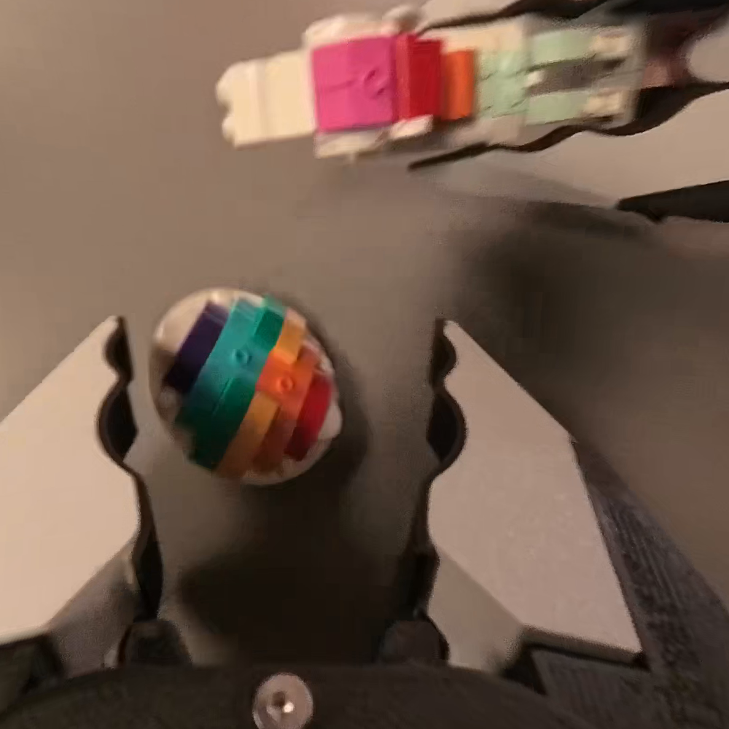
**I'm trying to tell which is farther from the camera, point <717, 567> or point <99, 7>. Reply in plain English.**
Point <99, 7> sits farther back.

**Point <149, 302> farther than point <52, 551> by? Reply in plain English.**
Roughly 103 millimetres farther from the camera.

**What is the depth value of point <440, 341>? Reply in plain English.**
The camera is 131 millimetres from point <440, 341>.

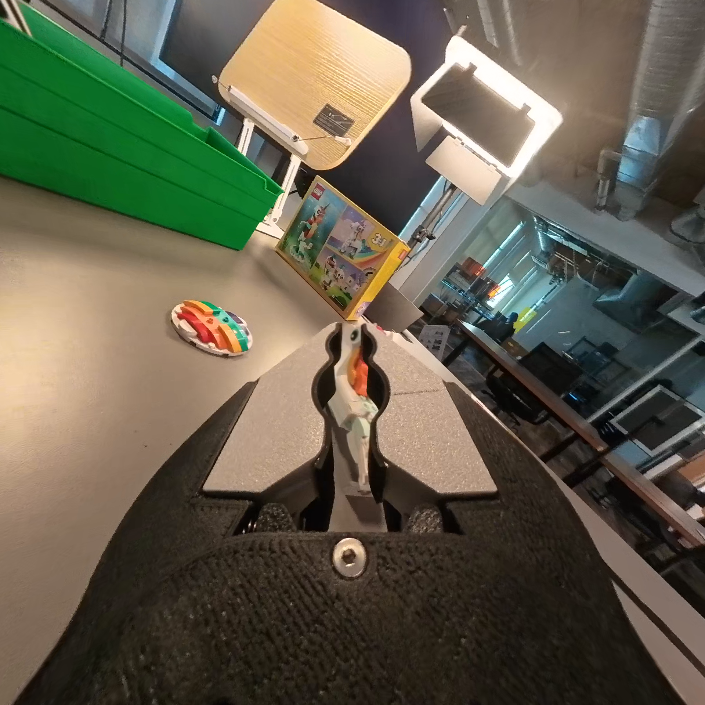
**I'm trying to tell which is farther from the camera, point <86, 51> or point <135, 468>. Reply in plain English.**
Point <86, 51> sits farther back.

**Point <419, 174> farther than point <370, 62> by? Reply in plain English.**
Roughly 1534 millimetres farther from the camera.

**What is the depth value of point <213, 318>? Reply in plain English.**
The camera is 240 millimetres from point <213, 318>.

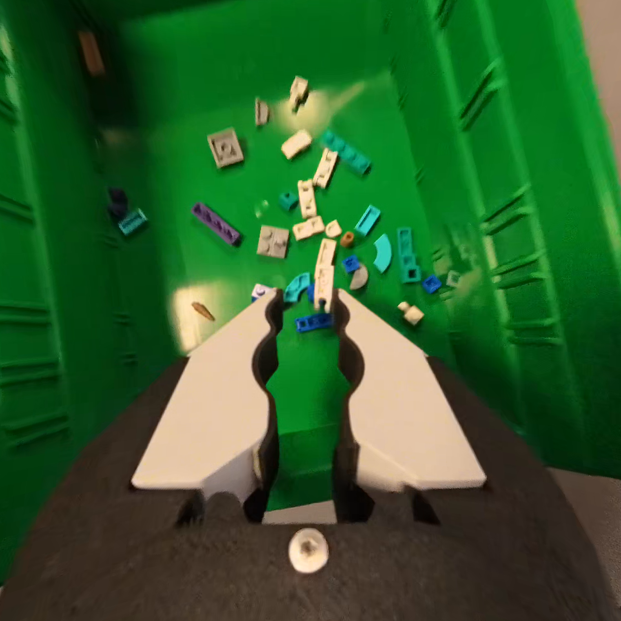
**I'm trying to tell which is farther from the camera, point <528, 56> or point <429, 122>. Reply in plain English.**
Point <429, 122> sits farther back.

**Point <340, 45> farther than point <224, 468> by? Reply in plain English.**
Roughly 139 millimetres farther from the camera.

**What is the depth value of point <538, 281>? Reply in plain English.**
The camera is 118 millimetres from point <538, 281>.

